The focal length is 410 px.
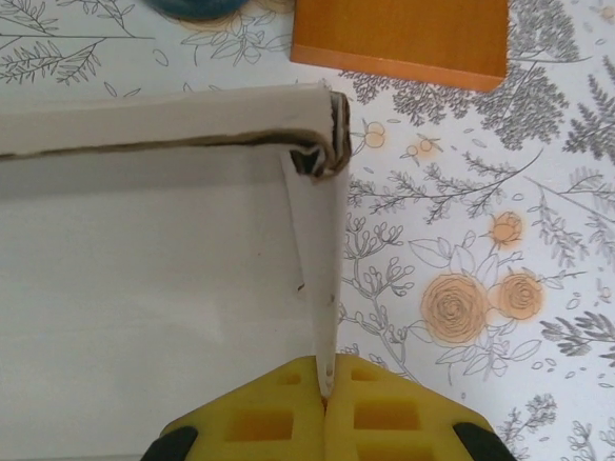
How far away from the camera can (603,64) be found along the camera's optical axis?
25.2 centimetres

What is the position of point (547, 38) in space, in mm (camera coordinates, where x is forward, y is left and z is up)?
(249, -150, 120)

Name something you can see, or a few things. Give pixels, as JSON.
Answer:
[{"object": "box", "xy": [137, 286]}]

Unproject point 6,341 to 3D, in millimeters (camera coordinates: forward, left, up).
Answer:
(177, 128, -47)

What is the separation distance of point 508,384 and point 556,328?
4.4cm

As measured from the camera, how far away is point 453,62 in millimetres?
219

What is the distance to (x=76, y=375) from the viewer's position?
0.185 metres

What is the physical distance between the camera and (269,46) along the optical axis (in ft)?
0.739

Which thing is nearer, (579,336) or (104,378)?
(104,378)

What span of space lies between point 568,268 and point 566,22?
0.156 meters

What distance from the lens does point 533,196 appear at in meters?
0.238

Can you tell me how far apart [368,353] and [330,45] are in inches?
6.41

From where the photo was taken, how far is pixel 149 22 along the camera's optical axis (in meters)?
0.218

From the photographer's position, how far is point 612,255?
24.2cm

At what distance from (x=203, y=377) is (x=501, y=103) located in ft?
0.733

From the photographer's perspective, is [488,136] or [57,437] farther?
[488,136]

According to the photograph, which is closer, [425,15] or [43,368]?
[43,368]

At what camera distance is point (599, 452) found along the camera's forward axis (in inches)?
9.07
